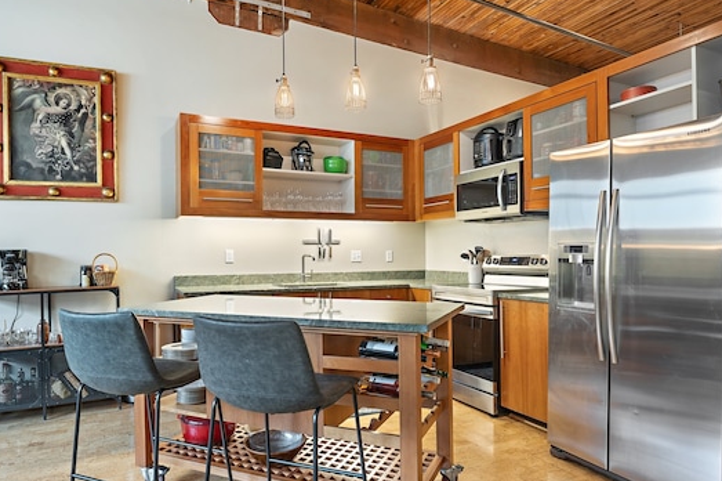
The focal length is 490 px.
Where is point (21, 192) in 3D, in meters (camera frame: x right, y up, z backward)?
(-2.59, 0.36, -3.70)

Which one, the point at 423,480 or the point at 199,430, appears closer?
the point at 423,480

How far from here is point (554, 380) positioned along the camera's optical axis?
285 centimetres

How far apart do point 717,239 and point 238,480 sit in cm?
244

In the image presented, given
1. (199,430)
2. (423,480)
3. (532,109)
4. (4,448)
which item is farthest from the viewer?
(532,109)

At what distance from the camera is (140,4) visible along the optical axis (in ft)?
13.3

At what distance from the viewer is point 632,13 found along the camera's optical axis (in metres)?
4.88

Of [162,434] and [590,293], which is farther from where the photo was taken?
[162,434]

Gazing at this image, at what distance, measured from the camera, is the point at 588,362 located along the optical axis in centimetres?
262

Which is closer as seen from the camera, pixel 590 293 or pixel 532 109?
pixel 590 293

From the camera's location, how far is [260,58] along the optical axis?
4.53 metres

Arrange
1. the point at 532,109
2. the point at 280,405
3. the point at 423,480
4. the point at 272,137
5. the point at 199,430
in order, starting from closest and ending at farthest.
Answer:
the point at 280,405
the point at 423,480
the point at 199,430
the point at 532,109
the point at 272,137

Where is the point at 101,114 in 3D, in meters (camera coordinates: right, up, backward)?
(-2.11, 1.03, -3.94)

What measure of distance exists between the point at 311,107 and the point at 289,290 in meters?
1.85

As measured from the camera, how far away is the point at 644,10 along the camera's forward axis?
4816 millimetres

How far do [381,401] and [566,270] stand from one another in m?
1.35

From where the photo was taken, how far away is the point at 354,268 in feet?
16.4

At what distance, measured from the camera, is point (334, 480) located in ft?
7.22

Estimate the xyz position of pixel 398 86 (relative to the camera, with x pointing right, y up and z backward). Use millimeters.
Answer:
(400, 1648, -5180)

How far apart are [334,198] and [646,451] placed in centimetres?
321

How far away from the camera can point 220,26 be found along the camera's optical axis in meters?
4.37

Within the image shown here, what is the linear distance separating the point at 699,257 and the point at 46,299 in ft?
14.0

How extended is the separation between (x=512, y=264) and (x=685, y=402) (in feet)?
6.61
